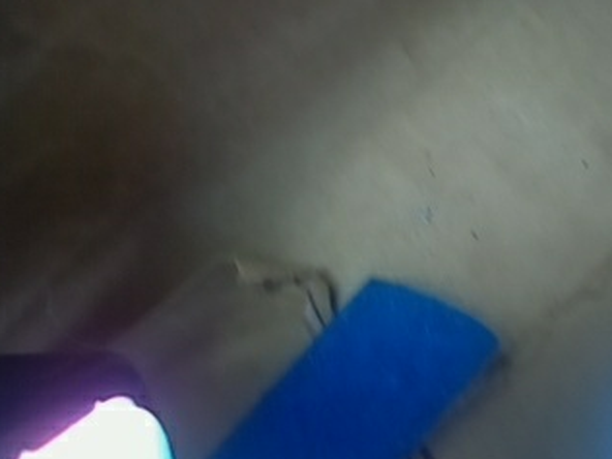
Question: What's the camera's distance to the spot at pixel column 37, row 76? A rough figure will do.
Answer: 11 centimetres.

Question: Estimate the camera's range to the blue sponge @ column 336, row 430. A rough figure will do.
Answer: 13 centimetres.

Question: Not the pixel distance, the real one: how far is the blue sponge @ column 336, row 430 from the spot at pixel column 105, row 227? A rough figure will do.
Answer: 7 centimetres.

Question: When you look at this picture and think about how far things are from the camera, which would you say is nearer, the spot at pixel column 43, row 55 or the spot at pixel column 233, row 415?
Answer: The spot at pixel column 43, row 55.

